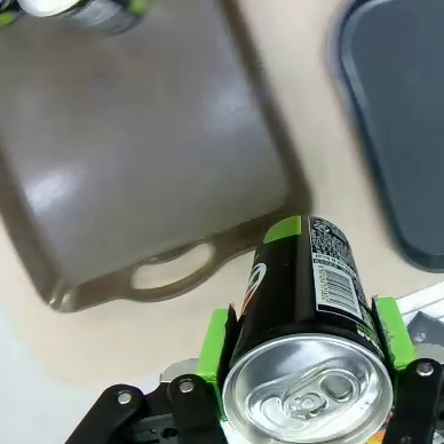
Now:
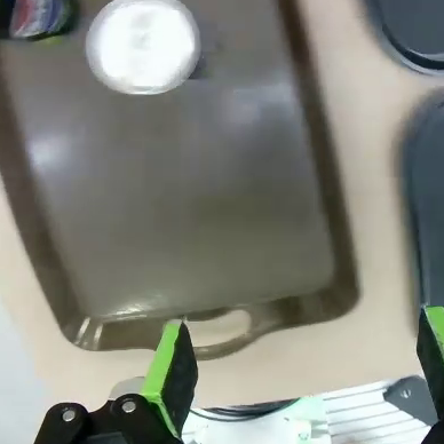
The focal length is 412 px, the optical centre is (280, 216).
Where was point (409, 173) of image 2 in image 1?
[341, 70]
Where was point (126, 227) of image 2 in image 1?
[85, 178]
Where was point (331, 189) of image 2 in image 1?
[265, 99]
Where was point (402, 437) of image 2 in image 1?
hidden
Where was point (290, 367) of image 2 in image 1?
hidden
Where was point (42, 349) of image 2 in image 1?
[33, 326]
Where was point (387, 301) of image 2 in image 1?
[354, 212]
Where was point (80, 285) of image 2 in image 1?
[55, 248]
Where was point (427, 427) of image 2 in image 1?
out of view
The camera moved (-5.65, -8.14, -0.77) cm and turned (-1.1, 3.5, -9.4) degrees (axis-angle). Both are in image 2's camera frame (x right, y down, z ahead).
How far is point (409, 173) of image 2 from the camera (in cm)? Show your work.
Same point in image 1: (341, 70)
Lens distortion: too large to triangulate
Depth by eye ~ 32.9 cm
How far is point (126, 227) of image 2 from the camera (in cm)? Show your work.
Same point in image 1: (85, 178)
Lens distortion: too large to triangulate
Depth by eye ~ 34.6 cm
